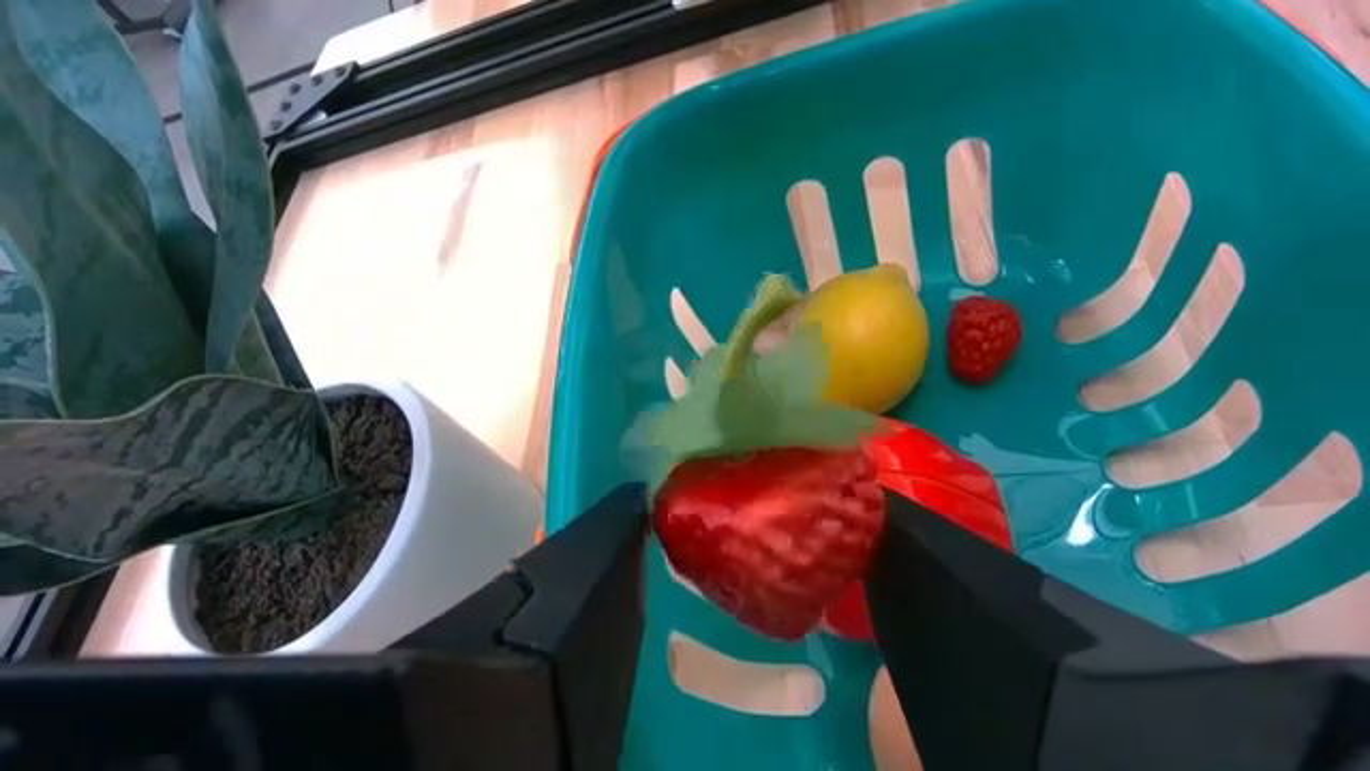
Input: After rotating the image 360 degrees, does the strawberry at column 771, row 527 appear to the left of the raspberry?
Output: Yes
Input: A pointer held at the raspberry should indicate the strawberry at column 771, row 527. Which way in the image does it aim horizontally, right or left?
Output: Left
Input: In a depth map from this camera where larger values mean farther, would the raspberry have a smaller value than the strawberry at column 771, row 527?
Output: No
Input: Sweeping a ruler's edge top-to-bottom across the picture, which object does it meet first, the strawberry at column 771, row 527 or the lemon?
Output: The lemon
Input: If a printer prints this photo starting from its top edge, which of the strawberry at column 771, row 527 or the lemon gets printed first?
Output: The lemon
